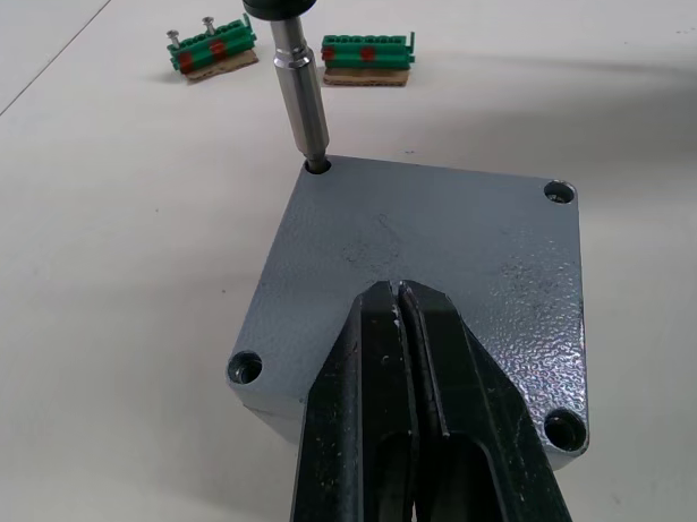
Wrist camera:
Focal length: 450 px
[request] Say the depth of the spot at pixel (382, 87). No need to be exact. Don't use digits.
[reply] Twenty-four centimetres.
[request] Which has the larger distance to the camera, the spot at pixel (651, 489) or the spot at pixel (172, 230)?
[reply] The spot at pixel (172, 230).
[request] camera to the spot at pixel (243, 400) longer than camera to the spot at pixel (70, 30)?
[reply] No.
[request] What distance is the spot at pixel (500, 383) from the camera at? No need to be exact. Don't use digits.
[reply] Seven centimetres.
[request] Work out how far the spot at pixel (370, 277) is from the camera's viewpoint. No need to be exact. Don't use digits.
[reply] Eleven centimetres.
